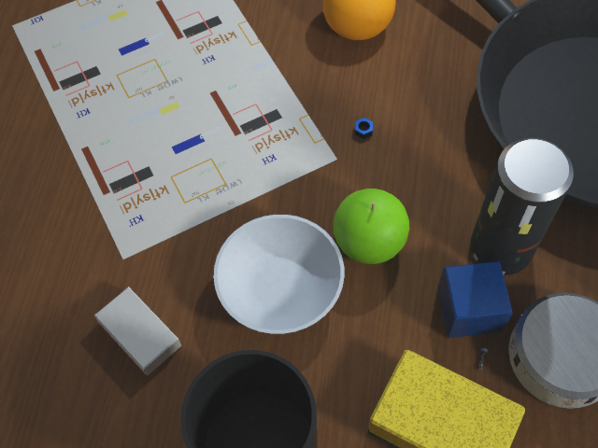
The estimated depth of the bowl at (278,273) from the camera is 690 mm.
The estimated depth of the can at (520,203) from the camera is 580 mm.
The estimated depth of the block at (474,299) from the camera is 631 mm.
